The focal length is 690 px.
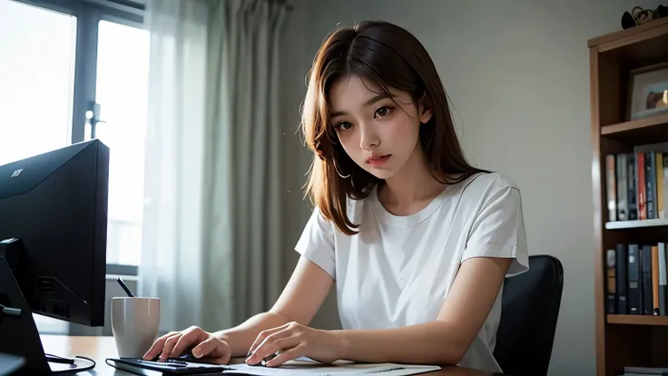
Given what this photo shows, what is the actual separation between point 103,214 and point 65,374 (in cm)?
21

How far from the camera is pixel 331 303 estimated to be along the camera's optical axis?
10.7ft

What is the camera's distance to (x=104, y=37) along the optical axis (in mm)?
3023

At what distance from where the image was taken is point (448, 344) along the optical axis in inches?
42.1

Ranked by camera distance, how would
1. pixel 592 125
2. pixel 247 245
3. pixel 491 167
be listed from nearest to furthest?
pixel 592 125 < pixel 491 167 < pixel 247 245

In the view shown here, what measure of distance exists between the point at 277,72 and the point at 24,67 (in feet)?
3.67

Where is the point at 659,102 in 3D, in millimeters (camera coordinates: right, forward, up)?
(1004, 2135, 265)

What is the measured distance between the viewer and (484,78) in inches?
107

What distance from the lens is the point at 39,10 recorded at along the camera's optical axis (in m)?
2.88

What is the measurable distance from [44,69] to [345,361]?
2.31 m

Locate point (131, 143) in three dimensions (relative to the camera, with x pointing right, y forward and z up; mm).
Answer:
(-879, 2998, 195)

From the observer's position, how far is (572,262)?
7.74 feet

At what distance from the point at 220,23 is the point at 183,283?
1201mm

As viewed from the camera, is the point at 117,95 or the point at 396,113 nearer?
the point at 396,113

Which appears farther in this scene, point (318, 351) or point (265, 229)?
point (265, 229)

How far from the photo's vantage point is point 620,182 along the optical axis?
2070mm

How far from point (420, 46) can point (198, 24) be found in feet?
6.72

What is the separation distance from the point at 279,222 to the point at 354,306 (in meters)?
1.81

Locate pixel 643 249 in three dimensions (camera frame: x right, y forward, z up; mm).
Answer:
(899, 2006, -178)

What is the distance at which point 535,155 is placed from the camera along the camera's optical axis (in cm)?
252

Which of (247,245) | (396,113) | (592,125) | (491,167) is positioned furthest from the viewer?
(247,245)

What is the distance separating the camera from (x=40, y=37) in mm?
2861

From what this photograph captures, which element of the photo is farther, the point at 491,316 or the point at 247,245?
the point at 247,245
